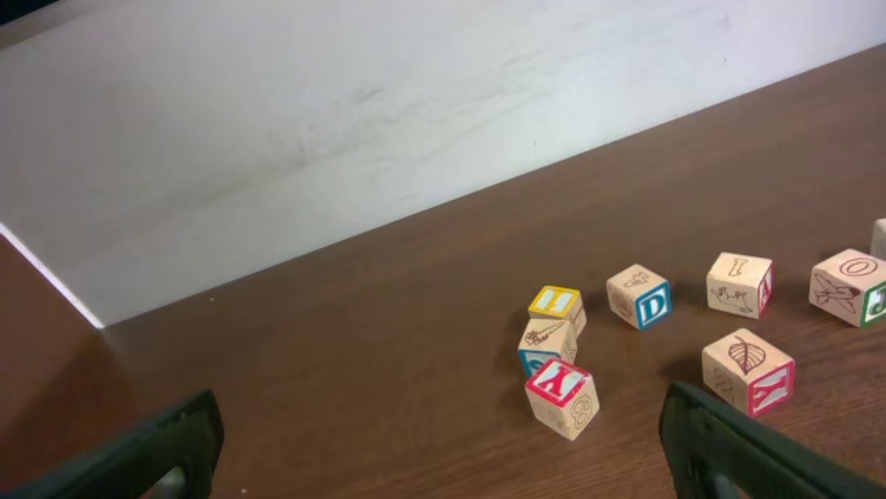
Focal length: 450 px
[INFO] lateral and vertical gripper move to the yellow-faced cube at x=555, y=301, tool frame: right 0.082 m, down 0.108 m
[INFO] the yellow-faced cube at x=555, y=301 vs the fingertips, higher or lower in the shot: higher
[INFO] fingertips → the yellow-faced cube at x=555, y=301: 0.251 m
